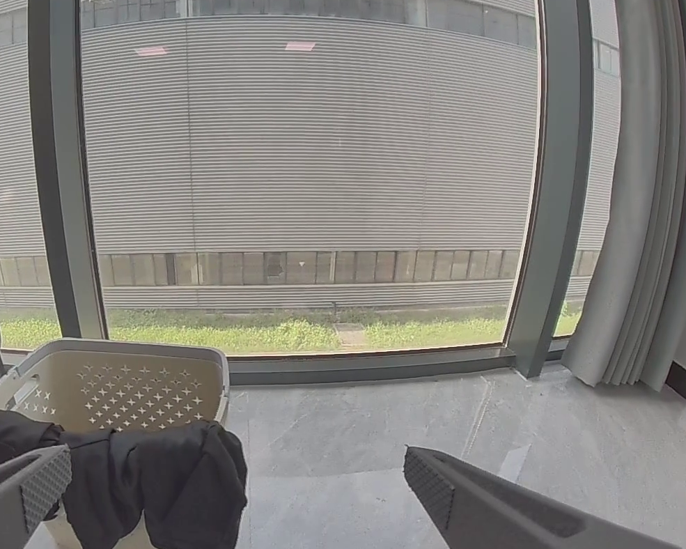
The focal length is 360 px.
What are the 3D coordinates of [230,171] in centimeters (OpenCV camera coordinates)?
(-29.4, -28.5, 92.9)

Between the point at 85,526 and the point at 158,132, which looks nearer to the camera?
the point at 85,526

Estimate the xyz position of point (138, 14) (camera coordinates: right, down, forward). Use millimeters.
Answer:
(-486, -697, 711)

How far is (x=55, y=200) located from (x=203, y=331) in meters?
0.585

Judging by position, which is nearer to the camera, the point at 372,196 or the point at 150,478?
the point at 150,478

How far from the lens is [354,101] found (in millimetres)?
964

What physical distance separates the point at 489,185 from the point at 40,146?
1.297 metres

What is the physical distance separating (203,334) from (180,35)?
2.862 ft

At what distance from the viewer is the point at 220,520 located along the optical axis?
0.387 metres

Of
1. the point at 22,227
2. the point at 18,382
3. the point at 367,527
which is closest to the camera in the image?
the point at 18,382

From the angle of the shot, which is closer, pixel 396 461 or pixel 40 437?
pixel 40 437

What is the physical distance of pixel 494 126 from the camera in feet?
3.649

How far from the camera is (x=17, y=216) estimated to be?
0.761 meters

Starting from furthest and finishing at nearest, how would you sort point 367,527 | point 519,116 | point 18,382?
point 519,116, point 367,527, point 18,382

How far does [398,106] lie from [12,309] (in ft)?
4.451

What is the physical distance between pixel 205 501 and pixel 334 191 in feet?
2.767

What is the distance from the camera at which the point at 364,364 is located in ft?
3.888

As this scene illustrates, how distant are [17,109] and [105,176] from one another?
33.9 centimetres

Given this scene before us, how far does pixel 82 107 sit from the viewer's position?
0.750 metres

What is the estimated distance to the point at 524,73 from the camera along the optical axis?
1087 mm

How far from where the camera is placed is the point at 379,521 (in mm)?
688

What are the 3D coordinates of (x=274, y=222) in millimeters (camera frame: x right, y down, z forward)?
(-189, -148, 1010)

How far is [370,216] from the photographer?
1086mm
